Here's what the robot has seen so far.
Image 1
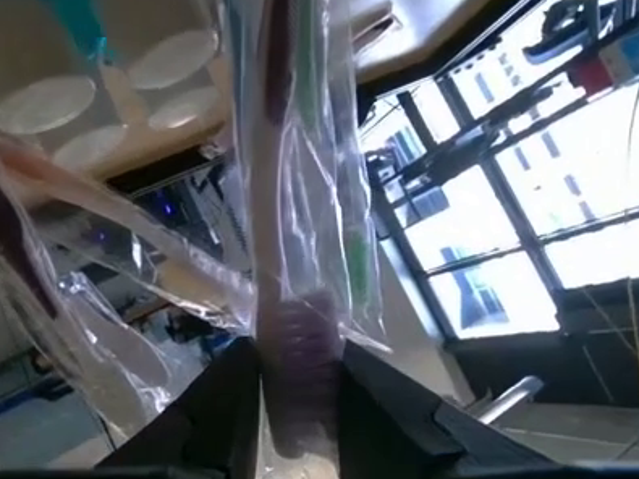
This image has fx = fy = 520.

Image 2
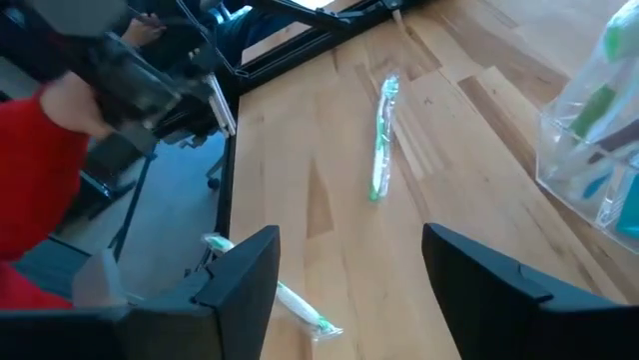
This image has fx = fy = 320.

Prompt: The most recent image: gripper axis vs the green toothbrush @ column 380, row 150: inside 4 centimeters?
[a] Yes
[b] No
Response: [b] No

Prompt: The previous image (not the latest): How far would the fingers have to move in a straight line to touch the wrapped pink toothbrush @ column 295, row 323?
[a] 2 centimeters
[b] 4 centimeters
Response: [a] 2 centimeters

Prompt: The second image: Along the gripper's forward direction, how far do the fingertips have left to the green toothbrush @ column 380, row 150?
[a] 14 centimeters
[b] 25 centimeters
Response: [b] 25 centimeters

